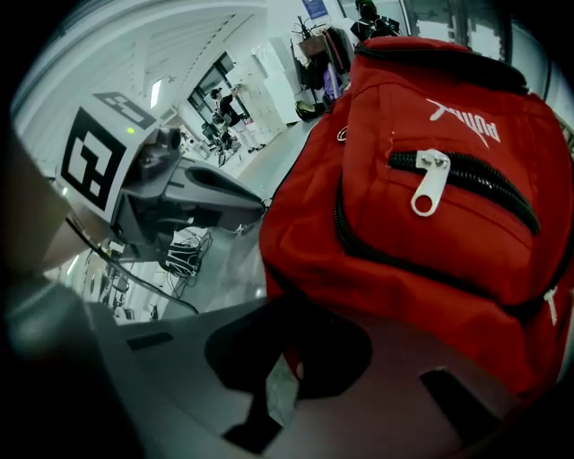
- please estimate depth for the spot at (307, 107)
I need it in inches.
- About 75.2 in from the camera.
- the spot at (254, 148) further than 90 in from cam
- Yes
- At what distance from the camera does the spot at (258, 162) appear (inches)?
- About 84.5 in from the camera.
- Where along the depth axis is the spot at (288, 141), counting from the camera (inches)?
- The spot at (288, 141) sits about 79.2 in away.
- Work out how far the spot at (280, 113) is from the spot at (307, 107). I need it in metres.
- My estimate is 0.595 m.
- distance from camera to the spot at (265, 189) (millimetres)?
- 1466 mm.
